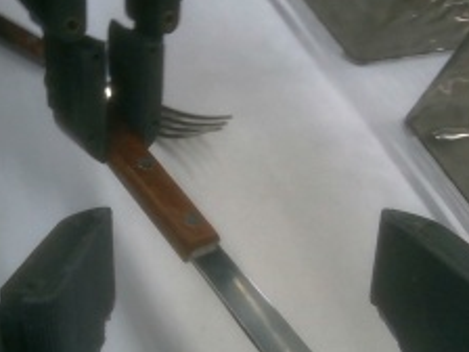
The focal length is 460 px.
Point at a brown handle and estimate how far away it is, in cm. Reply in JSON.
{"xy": [170, 210], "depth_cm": 14.6}
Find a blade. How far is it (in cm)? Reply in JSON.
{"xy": [237, 296], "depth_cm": 13.7}
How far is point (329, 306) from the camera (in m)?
0.20
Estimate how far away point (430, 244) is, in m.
0.08
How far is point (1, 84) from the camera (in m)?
0.23
